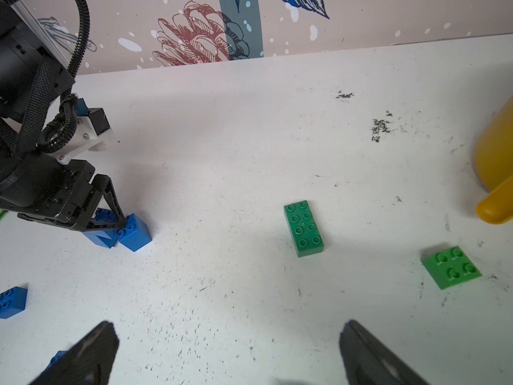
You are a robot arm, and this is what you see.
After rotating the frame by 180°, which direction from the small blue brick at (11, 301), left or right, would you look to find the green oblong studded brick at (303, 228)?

left

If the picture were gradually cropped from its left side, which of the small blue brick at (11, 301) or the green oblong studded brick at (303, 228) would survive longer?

the green oblong studded brick

